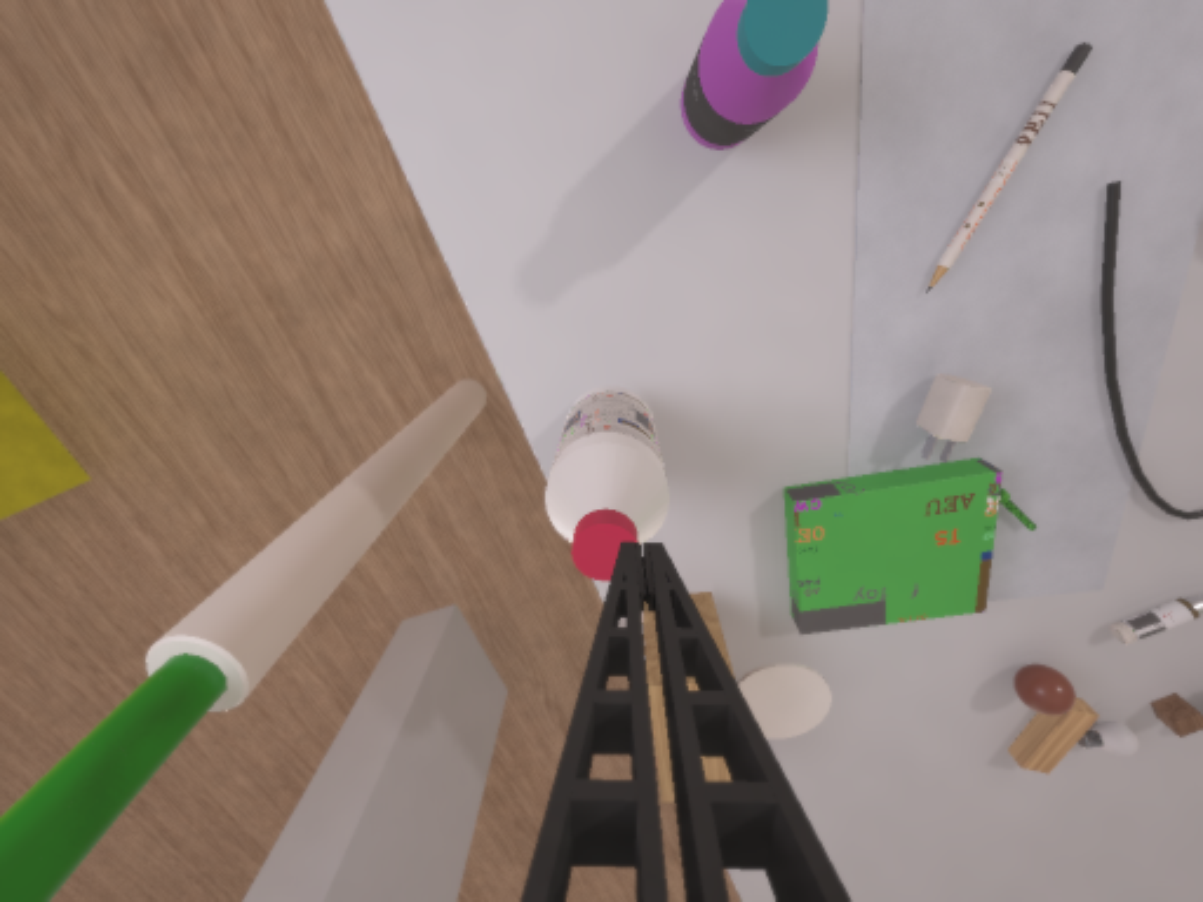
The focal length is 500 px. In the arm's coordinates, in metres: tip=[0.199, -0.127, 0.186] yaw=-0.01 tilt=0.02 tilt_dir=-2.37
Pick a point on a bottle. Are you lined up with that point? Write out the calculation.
Bottle: pixel (607, 478)
Going straight down, the gripper lands at: (626, 375)
Gap right in the image ≈ -0.012 m
Gap up in the image ≈ -0.019 m
Image right, in the arm's axes = (cos(yaw), sin(yaw)) = (cos(-0.01), sin(-0.01)) = (1.000, -0.010)
Image up, in the arm's axes = (-sin(yaw), cos(yaw)) = (0.010, 1.000)
Move = gap right * image right + gap up * image up = -0.012 * (1.000, -0.010) + (-0.019) * (0.010, 1.000) = (-0.012, -0.019) m
Goal = tip + move = (0.199, -0.127) + (-0.012, -0.019) = (0.187, -0.146) m
Length of the move = sqrt((-0.012)^2 + (-0.019)^2) = 0.022 m
Lined up (within 0.02 m)? 0.022 >= 0.02, so no
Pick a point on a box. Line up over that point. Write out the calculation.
Box: pixel (891, 546)
Going straight down, the gripper lands at: (626, 375)
Gap right in the image ≈ 0.197 m
Gap up in the image ≈ -0.120 m
Image right, in the arm's axes = (cos(yaw), sin(yaw)) = (cos(-0.01), sin(-0.01)) = (1.000, -0.010)
Image up, in the arm's axes = (-sin(yaw), cos(yaw)) = (0.010, 1.000)
Move = gap right * image right + gap up * image up = 0.197 * (1.000, -0.010) + (-0.120) * (0.010, 1.000) = (0.196, -0.122) m
Goal = tip + move = (0.199, -0.127) + (0.196, -0.122) = (0.395, -0.249) m
Length of the move = sqrt(0.196^2 + (-0.122)^2) = 0.231 m
Already lined up (within 0.02 m)? 0.231 >= 0.02, so no
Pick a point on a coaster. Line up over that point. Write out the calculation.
Coaster: pixel (785, 698)
Going straight down, the gripper lands at: (626, 375)
Gap right in the image ≈ 0.152 m
Gap up in the image ≈ -0.300 m
Image right, in the arm's axes = (cos(yaw), sin(yaw)) = (cos(-0.01), sin(-0.01)) = (1.000, -0.010)
Image up, in the arm's axes = (-sin(yaw), cos(yaw)) = (0.010, 1.000)
Move = gap right * image right + gap up * image up = 0.152 * (1.000, -0.010) + (-0.300) * (0.010, 1.000) = (0.149, -0.302) m
Goal = tip + move = (0.199, -0.127) + (0.149, -0.302) = (0.348, -0.429) m
Length of the move = sqrt(0.149^2 + (-0.302)^2) = 0.337 m
Already lined up (within 0.02 m)? 0.337 >= 0.02, so no
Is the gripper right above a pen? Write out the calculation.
Pen: pixel (1011, 158)
Going straight down, the gripper lands at: (626, 375)
Gap right in the image ≈ 0.220 m
Gap up in the image ≈ 0.132 m
Image right, in the arm's axes = (cos(yaw), sin(yaw)) = (cos(-0.01), sin(-0.01)) = (1.000, -0.010)
Image up, in the arm's axes = (-sin(yaw), cos(yaw)) = (0.010, 1.000)
Move = gap right * image right + gap up * image up = 0.220 * (1.000, -0.010) + 0.132 * (0.010, 1.000) = (0.221, 0.130) m
Goal = tip + move = (0.199, -0.127) + (0.221, 0.130) = (0.420, 0.003) m
Length of the move = sqrt(0.221^2 + 0.130^2) = 0.256 m
Lined up (within 0.02 m)? 0.256 >= 0.02, so no
